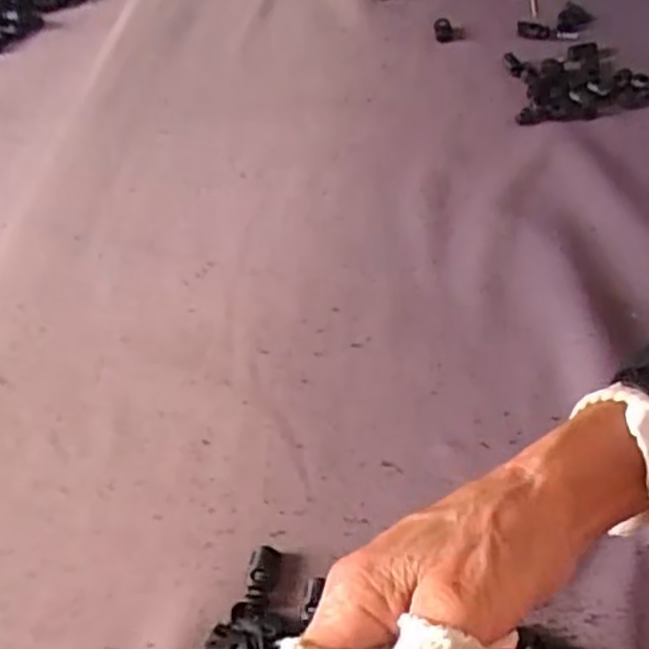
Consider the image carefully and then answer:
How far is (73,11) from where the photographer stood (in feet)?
2.40

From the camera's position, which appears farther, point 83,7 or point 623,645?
point 83,7

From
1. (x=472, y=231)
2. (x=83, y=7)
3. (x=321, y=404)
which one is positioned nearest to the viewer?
(x=321, y=404)

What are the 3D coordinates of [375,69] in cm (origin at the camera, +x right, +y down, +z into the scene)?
(4.3, -20.5, 60.7)

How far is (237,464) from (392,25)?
0.40 metres

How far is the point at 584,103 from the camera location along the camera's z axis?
1.770ft

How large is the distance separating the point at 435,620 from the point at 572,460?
7.9 cm

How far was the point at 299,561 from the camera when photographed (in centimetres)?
38.8

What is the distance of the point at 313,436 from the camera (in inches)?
16.86

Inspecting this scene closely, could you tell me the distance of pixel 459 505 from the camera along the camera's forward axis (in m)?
0.26

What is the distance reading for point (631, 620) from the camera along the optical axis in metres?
0.34

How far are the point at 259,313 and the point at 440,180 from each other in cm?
15.9

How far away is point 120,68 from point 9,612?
1.455 ft

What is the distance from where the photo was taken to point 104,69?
0.67 m

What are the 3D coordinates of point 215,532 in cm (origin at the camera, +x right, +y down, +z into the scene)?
(-5.4, 10.8, 40.9)

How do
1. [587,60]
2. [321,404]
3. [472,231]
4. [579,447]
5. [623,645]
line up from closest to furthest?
[579,447], [623,645], [321,404], [472,231], [587,60]

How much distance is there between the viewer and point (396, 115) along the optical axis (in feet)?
1.90

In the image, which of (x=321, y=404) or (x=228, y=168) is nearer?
(x=321, y=404)

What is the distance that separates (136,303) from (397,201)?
18.6 cm

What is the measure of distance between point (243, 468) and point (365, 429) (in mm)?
70

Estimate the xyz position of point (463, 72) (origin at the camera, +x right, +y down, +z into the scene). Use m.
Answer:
(0.112, -0.203, 0.595)

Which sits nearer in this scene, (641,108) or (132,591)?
(132,591)

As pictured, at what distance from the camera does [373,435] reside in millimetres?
420
